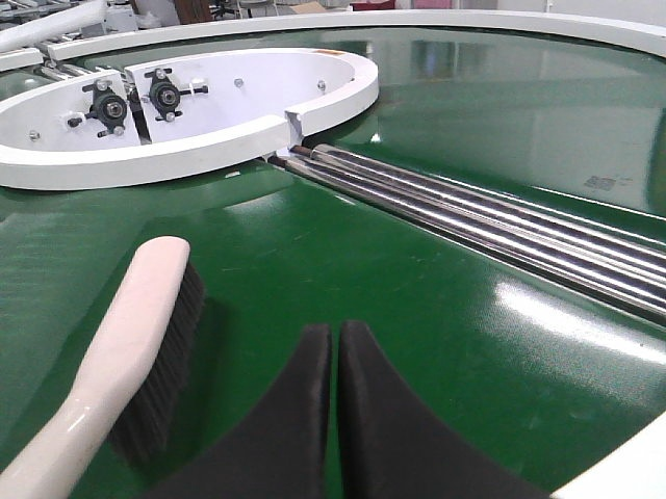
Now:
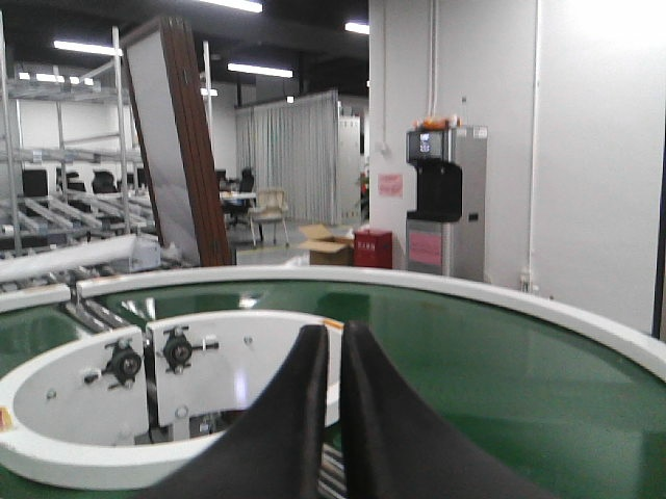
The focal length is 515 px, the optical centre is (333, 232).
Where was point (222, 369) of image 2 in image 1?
[216, 116]
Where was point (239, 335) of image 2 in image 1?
[229, 77]
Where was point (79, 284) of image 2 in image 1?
[50, 47]
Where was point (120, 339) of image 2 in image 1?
[97, 81]
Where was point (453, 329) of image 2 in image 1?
[461, 53]
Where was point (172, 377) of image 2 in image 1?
[164, 126]
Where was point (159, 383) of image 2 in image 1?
[152, 131]
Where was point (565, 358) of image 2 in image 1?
[585, 63]
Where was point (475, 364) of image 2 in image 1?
[485, 76]
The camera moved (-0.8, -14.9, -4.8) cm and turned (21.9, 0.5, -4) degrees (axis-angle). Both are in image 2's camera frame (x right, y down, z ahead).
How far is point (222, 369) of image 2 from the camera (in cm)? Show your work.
In image 1: (216, 116)
Lens distortion: small
With the camera's turn undone = (216, 116) rotated by (-21.9, -0.5, 4) degrees = (214, 307)
Parallax in y = 307 - 369 = -62 px
Pixels from centre = 307 - 232 = 75 px
Depth = (focal length * move down - pixels from centre * move ahead) / parallax = (515 * (-14.9) - 75 * (-4.8)) / (-62) = (-7673.5 - (-360)) / (-62) = -7313.5 / (-62) = 118.0 cm
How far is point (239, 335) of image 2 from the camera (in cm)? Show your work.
In image 1: (229, 77)
Lens distortion: small
With the camera's turn undone = (229, 77) rotated by (-21.9, -0.5, 4) degrees = (233, 271)
Parallax in y = 271 - 335 = -64 px
Pixels from centre = 271 - 232 = 39 px
Depth = (focal length * move down - pixels from centre * move ahead) / parallax = (515 * (-14.9) - 39 * (-4.8)) / (-64) = (-7673.5 - (-187.2)) / (-64) = -7486.3 / (-64) = 117.0 cm
